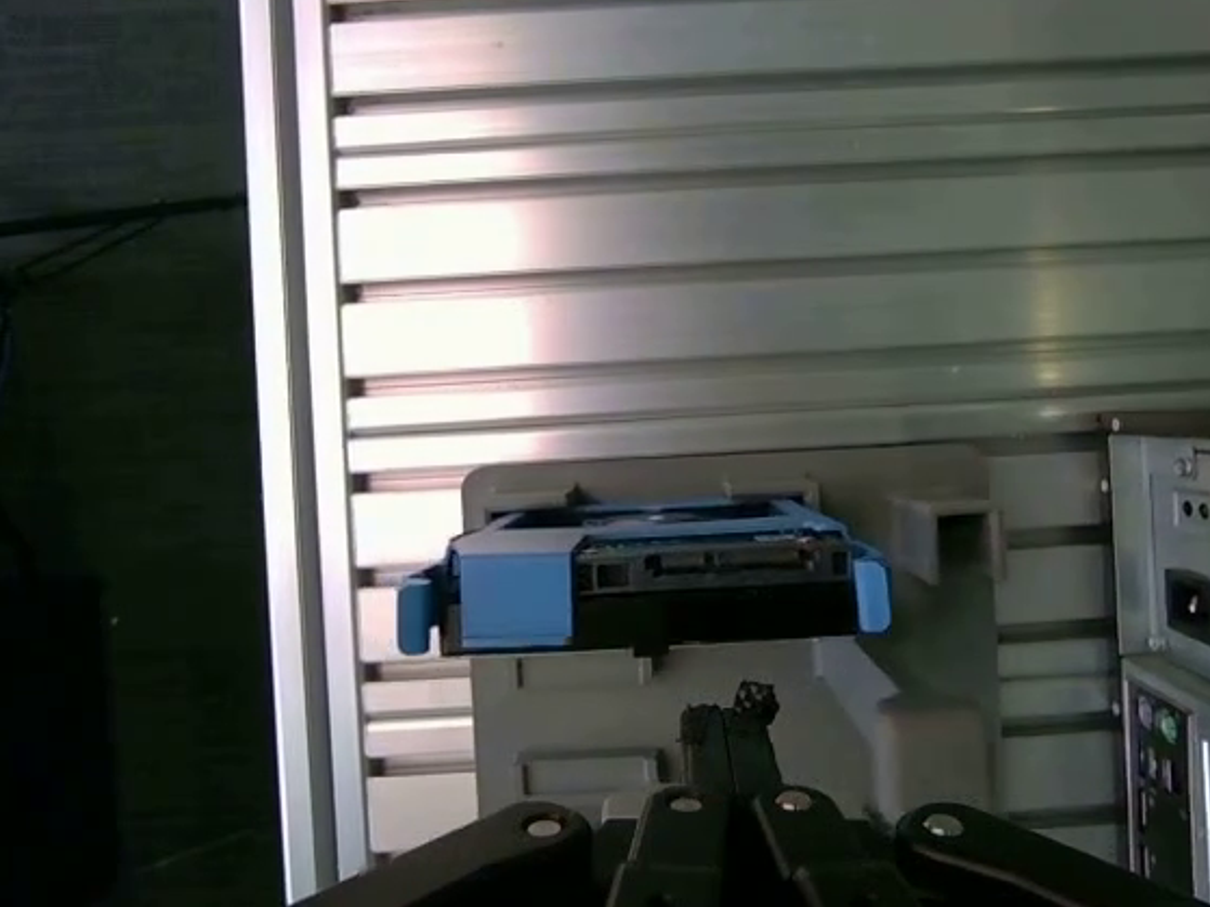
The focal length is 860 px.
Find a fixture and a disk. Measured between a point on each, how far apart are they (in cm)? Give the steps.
Fixture: pixel (929, 741), depth ≈ 21.4 cm
Disk: pixel (652, 579), depth ≈ 20.4 cm
Difference in the image plane ≈ 8.2 cm
Depth difference = 21.4 - 20.4 = 1.0 cm
Straight-line distance = √(difference in the image plane² + depth difference²) = √(8.2² + 1.0²) = 8.3 cm
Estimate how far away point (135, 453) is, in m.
1.15
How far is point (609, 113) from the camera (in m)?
0.36
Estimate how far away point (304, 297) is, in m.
0.36
